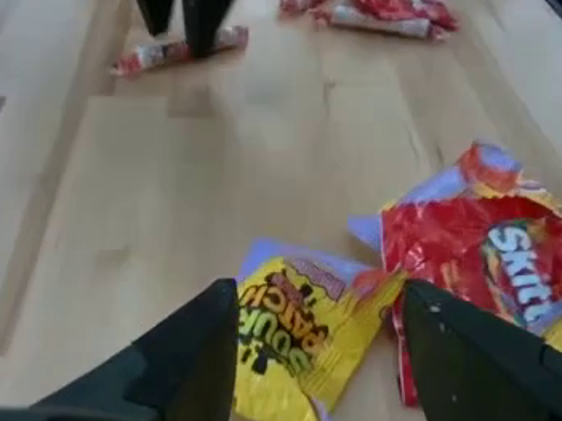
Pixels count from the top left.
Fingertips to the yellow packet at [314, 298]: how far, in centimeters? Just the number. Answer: 7.4
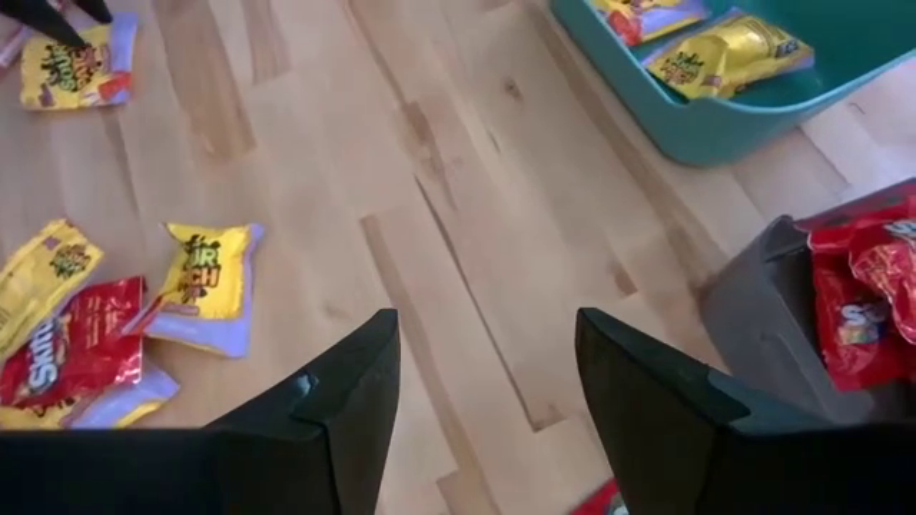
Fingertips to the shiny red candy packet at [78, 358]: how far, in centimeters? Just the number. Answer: 25.5
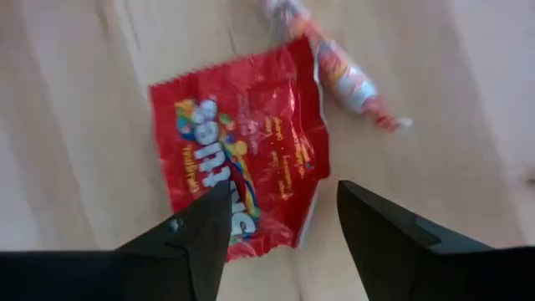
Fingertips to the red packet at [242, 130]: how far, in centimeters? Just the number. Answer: 3.2
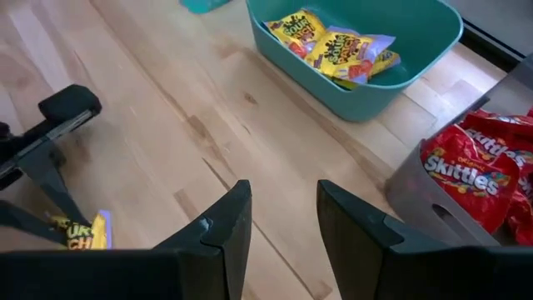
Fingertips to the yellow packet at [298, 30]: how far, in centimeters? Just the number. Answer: 28.4
